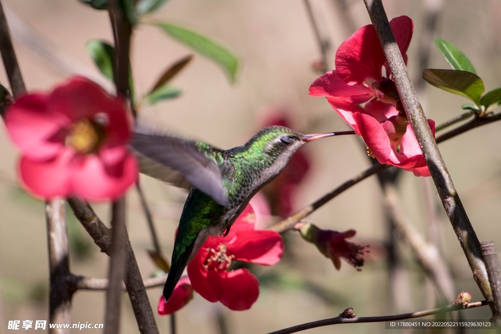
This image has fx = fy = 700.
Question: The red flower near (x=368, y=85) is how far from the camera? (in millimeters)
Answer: 236 mm

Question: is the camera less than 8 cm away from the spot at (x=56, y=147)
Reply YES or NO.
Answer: NO

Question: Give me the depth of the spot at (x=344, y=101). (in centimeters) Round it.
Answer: 23 cm

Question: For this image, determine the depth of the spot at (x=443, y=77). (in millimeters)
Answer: 220 mm

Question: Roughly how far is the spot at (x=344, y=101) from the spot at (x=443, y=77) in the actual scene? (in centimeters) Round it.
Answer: 3 cm

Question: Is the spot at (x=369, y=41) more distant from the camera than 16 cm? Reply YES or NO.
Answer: YES

